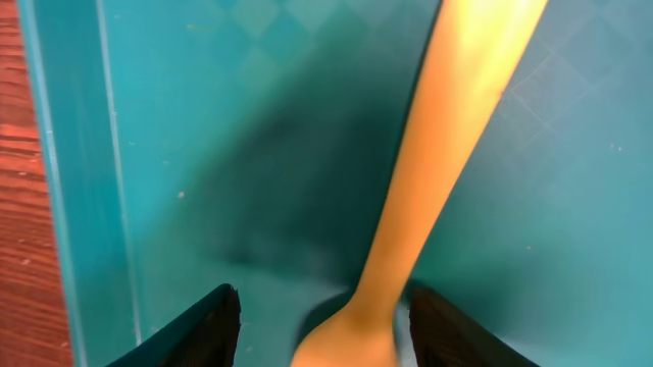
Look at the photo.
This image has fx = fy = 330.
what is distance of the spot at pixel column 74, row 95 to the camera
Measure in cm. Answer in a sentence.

The estimated depth of the spot at pixel column 74, row 95 from the camera is 11.0 cm.

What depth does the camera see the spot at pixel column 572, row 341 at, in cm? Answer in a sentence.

From the lens, the spot at pixel column 572, row 341 is about 9.4 cm away.

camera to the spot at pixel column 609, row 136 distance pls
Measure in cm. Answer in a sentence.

The z-distance from the camera to the spot at pixel column 609, row 136 is 8.3 cm.

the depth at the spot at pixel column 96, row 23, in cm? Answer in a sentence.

The estimated depth of the spot at pixel column 96, row 23 from the camera is 11.1 cm.

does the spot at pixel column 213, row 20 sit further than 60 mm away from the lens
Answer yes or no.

yes

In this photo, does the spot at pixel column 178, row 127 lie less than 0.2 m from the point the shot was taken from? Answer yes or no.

yes

